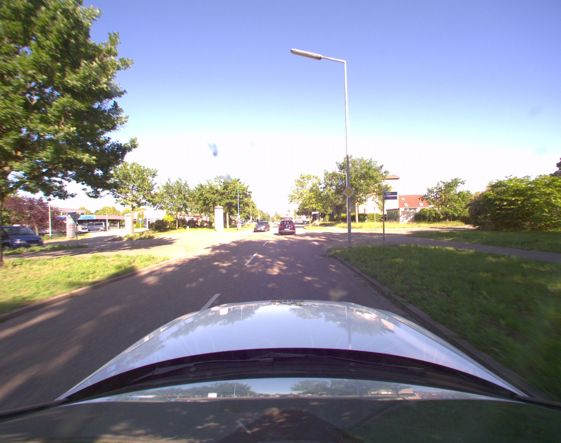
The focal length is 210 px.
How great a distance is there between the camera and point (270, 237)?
19.8 m

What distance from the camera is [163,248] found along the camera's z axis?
13.6 meters

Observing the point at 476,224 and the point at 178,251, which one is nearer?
the point at 178,251

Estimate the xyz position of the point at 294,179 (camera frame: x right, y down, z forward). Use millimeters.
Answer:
(2060, -8151, 42457)

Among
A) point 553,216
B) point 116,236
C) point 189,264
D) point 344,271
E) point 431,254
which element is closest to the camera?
point 344,271

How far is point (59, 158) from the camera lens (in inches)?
284

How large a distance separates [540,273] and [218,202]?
38.4 meters

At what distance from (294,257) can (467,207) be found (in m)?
17.3

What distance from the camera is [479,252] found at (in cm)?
752

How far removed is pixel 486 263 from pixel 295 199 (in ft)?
122

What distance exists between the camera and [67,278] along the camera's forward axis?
19.7 ft

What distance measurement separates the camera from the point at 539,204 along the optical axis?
13.1 meters

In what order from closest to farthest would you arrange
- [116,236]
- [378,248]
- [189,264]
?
[189,264] → [378,248] → [116,236]

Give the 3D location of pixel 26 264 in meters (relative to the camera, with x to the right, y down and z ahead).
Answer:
(-9.67, 1.61, 7.85)

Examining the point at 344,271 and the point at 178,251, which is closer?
the point at 344,271

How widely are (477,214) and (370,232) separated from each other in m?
8.95

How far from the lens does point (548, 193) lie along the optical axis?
12886 mm

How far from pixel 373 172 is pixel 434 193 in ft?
33.2

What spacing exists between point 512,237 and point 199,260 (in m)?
16.1

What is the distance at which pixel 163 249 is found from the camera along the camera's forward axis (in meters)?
13.2

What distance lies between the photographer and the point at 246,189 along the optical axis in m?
41.2

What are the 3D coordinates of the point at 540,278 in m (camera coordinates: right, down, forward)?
(5.25, 1.17, 4.31)

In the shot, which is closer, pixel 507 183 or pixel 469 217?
pixel 507 183
